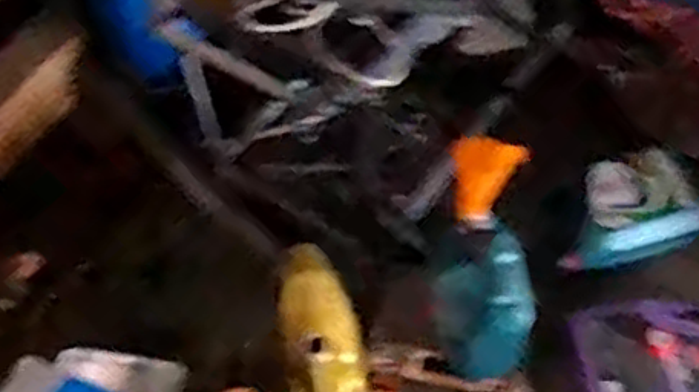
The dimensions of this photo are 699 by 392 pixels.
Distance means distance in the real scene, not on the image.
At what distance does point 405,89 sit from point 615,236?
0.49 metres

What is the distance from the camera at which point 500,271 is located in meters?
1.29

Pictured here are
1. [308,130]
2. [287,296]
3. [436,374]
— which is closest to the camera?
[287,296]

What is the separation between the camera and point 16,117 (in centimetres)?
173.2

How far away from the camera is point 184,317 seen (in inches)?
65.97

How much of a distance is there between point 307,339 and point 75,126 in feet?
2.60

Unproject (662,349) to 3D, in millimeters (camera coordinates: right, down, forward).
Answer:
(485, 238, 1436)

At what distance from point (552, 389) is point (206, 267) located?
641 mm

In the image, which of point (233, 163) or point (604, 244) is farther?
point (233, 163)

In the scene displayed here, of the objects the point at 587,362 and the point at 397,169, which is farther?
the point at 397,169

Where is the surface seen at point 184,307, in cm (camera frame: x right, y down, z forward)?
(-29.1, 19.7, 168.5)

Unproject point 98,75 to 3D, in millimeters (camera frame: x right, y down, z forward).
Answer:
(-476, -229, 1826)

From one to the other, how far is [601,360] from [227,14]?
2.495 feet

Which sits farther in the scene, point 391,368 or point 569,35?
point 569,35

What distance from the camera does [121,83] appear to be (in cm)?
184.4

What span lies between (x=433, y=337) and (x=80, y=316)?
2.094ft

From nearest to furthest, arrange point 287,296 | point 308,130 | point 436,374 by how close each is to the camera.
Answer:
1. point 287,296
2. point 436,374
3. point 308,130

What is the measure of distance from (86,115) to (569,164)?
92.7 cm

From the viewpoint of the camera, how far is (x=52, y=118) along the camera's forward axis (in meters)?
1.79

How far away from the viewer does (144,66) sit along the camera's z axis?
1.83m

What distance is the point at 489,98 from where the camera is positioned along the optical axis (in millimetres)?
1771

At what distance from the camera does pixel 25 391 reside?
3.696ft

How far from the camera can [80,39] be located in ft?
5.91
